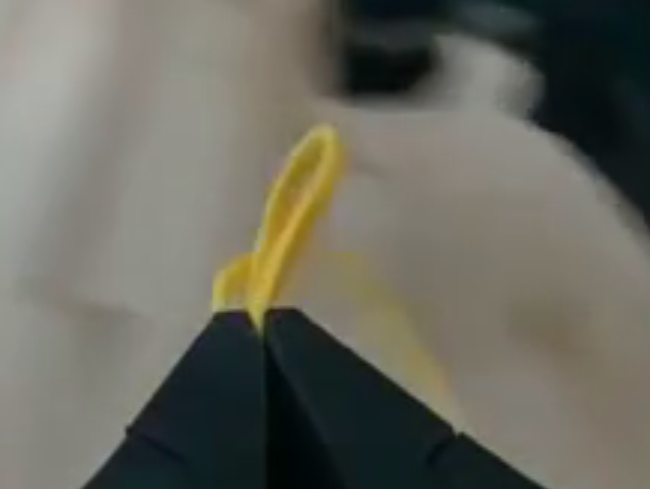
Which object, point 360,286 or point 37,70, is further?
point 37,70

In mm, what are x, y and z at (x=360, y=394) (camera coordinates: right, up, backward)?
(3, -13, -86)

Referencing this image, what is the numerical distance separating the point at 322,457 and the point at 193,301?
27.7cm

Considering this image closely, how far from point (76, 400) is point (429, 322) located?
0.12m

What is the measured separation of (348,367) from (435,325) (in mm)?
247

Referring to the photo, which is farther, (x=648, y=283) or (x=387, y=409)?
(x=648, y=283)

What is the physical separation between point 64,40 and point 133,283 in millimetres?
165

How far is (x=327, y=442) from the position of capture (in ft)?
0.25

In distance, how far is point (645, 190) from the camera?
0.24m

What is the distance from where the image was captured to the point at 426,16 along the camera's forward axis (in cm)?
24.9

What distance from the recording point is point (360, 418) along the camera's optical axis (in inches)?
3.17

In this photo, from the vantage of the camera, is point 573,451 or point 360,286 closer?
point 573,451

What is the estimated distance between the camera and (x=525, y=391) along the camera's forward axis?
0.32 meters

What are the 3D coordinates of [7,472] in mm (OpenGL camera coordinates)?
(-103, -74, -309)

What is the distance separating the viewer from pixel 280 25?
0.45 metres

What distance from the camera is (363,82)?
27.1cm

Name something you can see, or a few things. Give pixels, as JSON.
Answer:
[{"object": "yellow rubber band", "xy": [286, 217]}]

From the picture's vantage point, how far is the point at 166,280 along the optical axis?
35.8 cm
